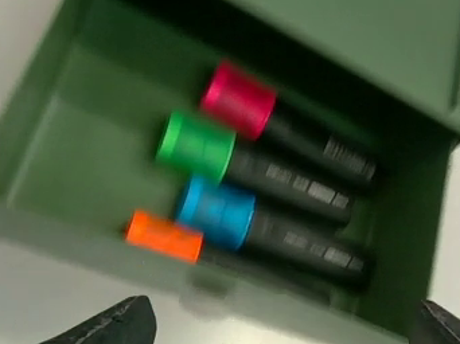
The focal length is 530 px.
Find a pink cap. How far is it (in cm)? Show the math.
Pixel: (237, 100)
Opposite edges: (209, 82), (268, 119)
Apparent size = √((268 - 209)² + (119 - 82)²) = 70 px
Physical size ≈ 3.4 cm
Depth = focal length × physical size / apparent size = 530 × 3.4 / 70 = 25.7 cm
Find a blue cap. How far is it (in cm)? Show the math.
Pixel: (214, 210)
Opposite edges: (180, 201), (250, 225)
Apparent size = √((250 - 180)² + (225 - 201)²) = 74 px
Physical size ≈ 3.4 cm
Depth = focal length × physical size / apparent size = 530 × 3.4 / 74 = 24.4 cm
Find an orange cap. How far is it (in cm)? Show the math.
Pixel: (166, 235)
Opposite edges: (128, 224), (200, 250)
Apparent size = √((200 - 128)² + (250 - 224)²) = 77 px
Physical size ≈ 3.3 cm
Depth = focal length × physical size / apparent size = 530 × 3.3 / 77 = 22.7 cm
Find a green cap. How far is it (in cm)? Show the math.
Pixel: (195, 144)
Opposite edges: (164, 132), (228, 159)
Apparent size = √((228 - 164)² + (159 - 132)²) = 69 px
Physical size ≈ 3.2 cm
Depth = focal length × physical size / apparent size = 530 × 3.2 / 69 = 24.6 cm
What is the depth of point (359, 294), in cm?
28.6
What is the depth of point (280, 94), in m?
0.287
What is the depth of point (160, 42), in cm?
26.5
